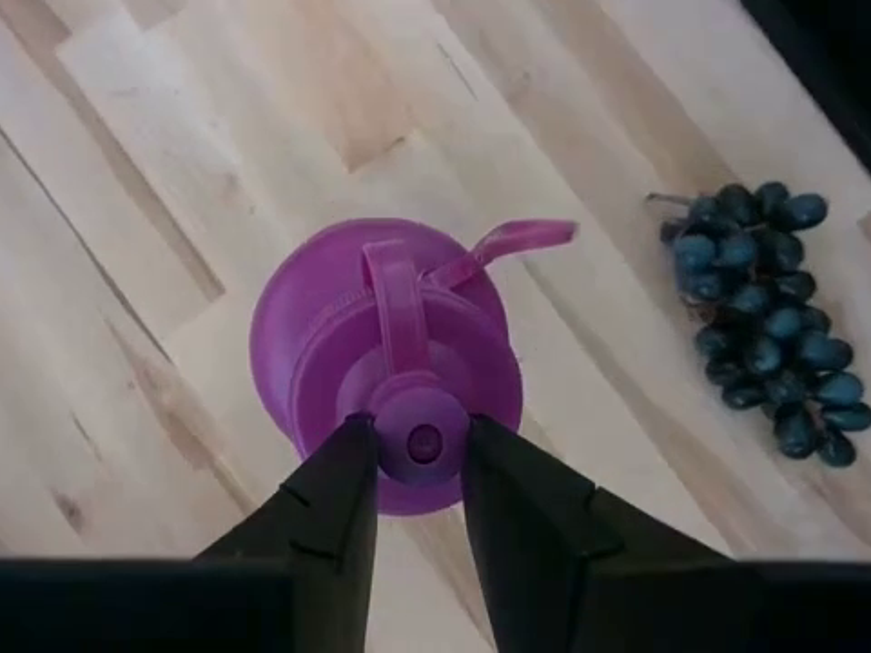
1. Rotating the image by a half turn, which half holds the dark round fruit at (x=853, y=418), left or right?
Left.
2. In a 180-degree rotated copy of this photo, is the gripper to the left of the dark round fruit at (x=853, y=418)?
No.
